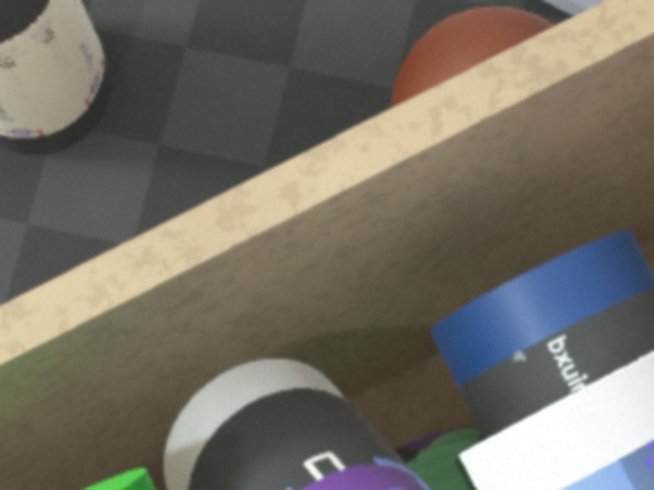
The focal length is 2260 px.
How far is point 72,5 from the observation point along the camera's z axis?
61.7cm

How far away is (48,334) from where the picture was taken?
47.6 cm

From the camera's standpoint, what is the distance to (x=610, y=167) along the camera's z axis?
559 millimetres

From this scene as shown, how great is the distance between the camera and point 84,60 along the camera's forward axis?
63.9 cm
